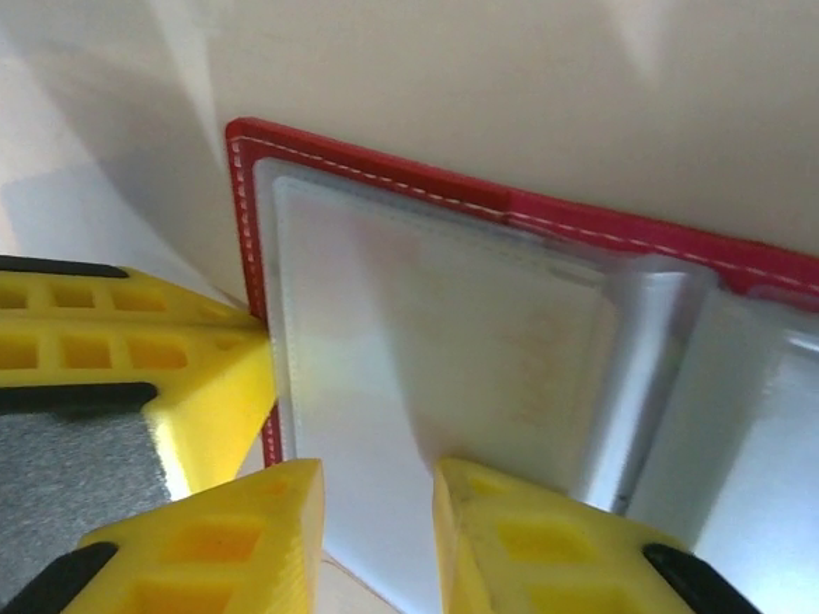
Q: How big is the gap between the gripper tips and the tan credit card at pixel [487, 352] (millimetres)?
A: 32
